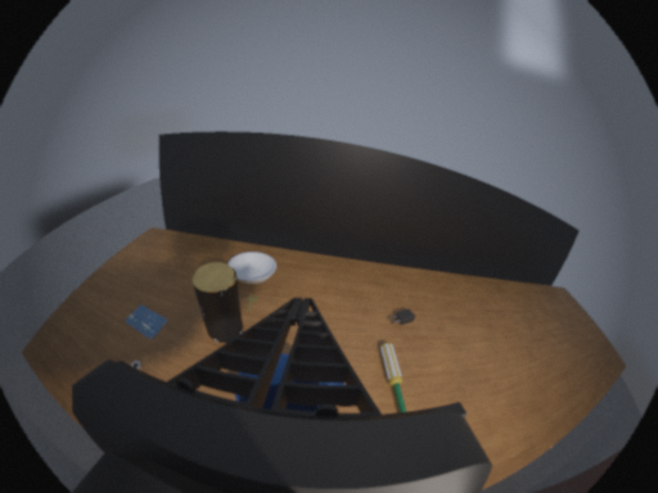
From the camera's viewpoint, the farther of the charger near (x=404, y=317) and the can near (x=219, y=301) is the charger.
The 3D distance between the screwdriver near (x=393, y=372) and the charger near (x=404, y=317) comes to 13.9 cm.
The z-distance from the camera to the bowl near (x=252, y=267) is 50.1 cm.
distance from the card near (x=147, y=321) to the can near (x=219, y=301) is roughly 20.0 cm
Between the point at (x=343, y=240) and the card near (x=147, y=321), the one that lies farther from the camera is the point at (x=343, y=240).
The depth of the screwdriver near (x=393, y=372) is 29.3 cm.
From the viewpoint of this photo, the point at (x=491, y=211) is 61.4 cm away.
